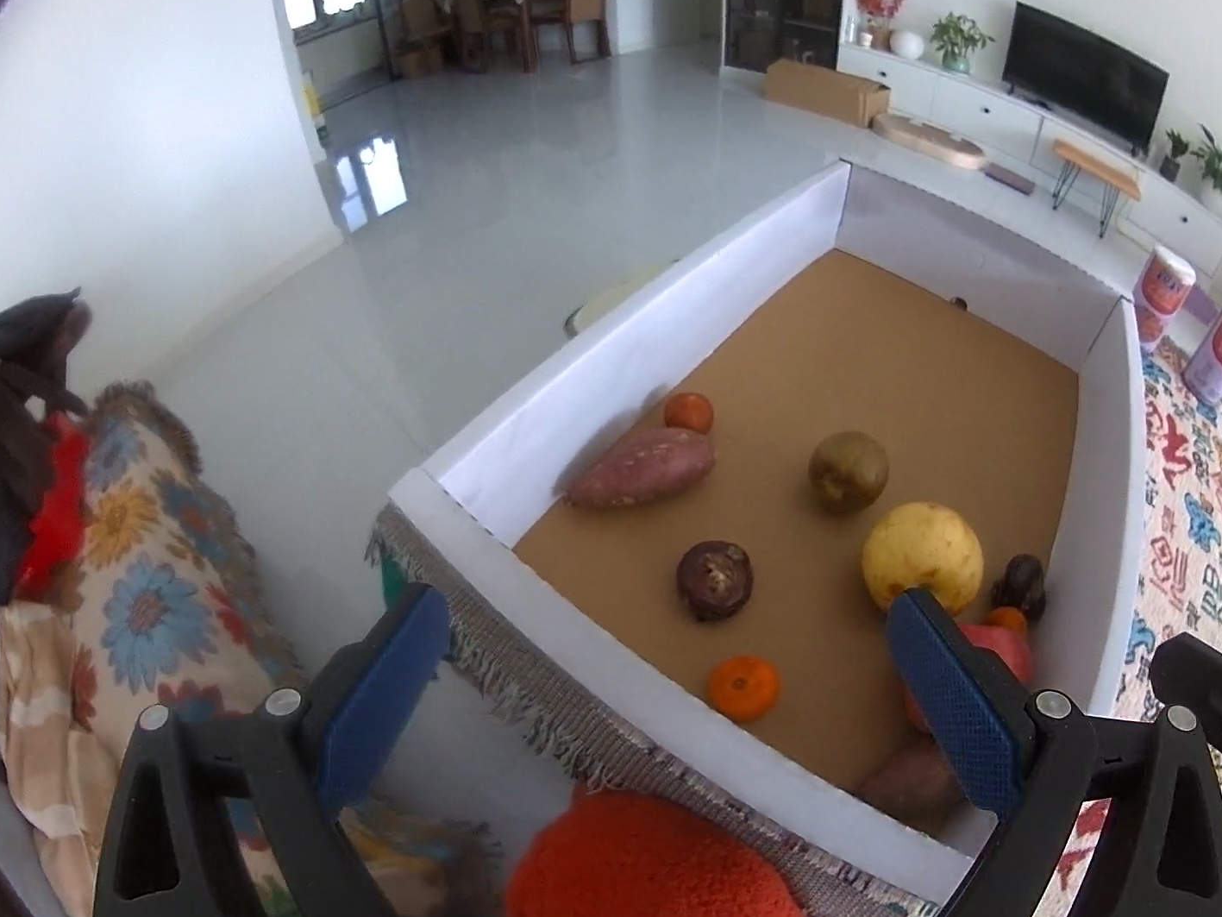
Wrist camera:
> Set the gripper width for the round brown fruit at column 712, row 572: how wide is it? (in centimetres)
Looks like 3.9 centimetres.
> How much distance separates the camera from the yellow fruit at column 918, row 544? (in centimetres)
21.6 centimetres.
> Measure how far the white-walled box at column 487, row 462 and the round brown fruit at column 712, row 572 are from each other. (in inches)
Estimated: 4.8 inches.
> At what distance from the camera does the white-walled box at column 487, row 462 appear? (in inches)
The camera is 9.3 inches from the white-walled box at column 487, row 462.
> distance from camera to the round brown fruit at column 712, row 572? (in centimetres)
About 26.0 centimetres.
